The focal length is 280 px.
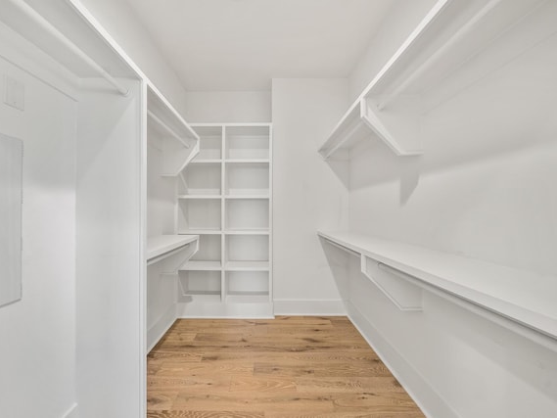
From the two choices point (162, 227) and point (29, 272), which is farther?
point (162, 227)

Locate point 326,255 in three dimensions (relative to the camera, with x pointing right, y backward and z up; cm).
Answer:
(46, -268, -45)

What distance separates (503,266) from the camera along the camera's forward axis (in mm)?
937

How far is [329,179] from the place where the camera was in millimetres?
2689

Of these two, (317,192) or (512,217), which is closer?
(512,217)

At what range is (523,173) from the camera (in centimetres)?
88

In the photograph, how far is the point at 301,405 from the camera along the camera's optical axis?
4.68 ft

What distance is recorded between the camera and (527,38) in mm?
856

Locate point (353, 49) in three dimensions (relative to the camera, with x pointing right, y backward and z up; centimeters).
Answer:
(61, -226, 129)

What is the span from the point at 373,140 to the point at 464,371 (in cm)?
146

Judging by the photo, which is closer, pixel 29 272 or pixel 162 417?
pixel 29 272

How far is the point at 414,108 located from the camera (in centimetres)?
140

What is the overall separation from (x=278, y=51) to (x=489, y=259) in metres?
2.06

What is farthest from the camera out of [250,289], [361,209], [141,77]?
[250,289]

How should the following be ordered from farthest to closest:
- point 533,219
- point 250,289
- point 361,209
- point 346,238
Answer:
point 250,289 → point 361,209 → point 346,238 → point 533,219

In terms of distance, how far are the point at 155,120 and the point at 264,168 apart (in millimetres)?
1468

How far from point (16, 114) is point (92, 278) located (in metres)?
0.67

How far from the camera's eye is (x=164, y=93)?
2.27 m

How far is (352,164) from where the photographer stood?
2.59m

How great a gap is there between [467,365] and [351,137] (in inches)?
59.9

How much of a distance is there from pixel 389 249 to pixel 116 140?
1.35 metres

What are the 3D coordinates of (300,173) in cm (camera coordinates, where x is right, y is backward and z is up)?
(20, -269, 34)

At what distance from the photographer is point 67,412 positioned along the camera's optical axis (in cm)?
110
